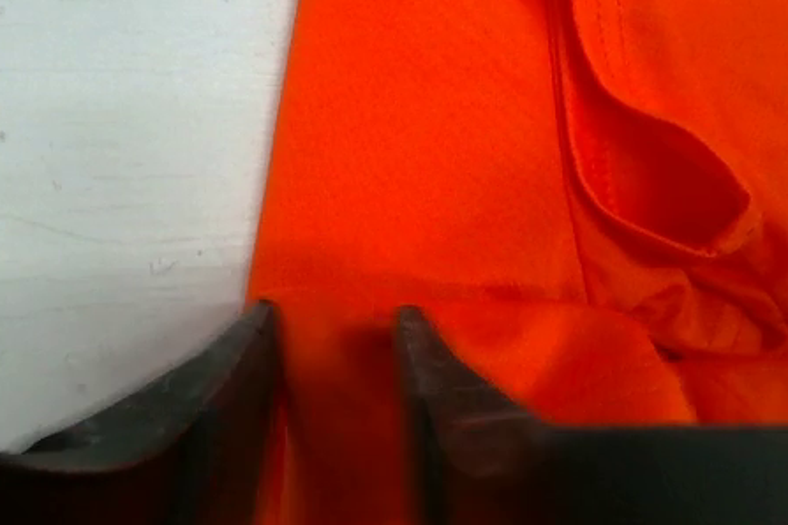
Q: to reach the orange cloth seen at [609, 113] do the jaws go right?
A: Yes
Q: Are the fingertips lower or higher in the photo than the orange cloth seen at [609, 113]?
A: Lower
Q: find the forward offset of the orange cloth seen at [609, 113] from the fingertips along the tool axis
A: 7.1 cm
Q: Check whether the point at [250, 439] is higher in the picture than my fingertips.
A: No
